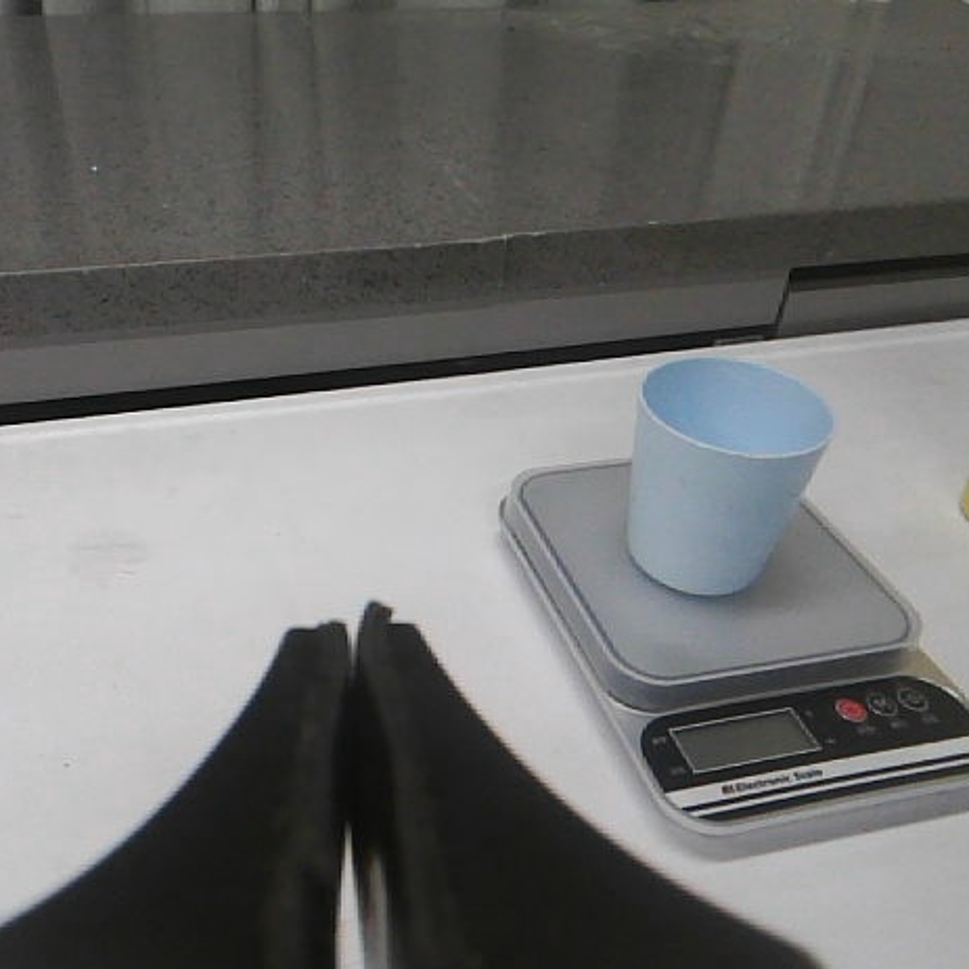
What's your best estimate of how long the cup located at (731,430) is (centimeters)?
10.1 cm
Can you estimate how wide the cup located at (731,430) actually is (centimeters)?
6.7 cm
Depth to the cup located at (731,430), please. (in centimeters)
45.3 cm
